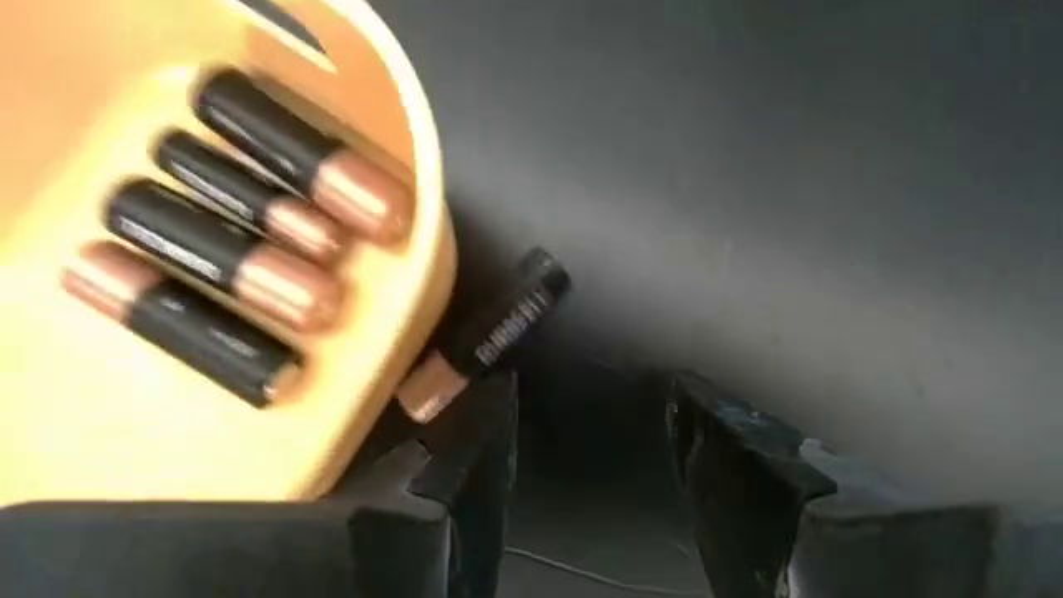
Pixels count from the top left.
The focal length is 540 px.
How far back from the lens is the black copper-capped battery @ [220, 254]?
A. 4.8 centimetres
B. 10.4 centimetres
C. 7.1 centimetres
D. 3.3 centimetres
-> B. 10.4 centimetres
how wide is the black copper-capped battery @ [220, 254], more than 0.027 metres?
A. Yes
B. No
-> B. No
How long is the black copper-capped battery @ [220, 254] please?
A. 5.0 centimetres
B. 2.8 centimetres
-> A. 5.0 centimetres
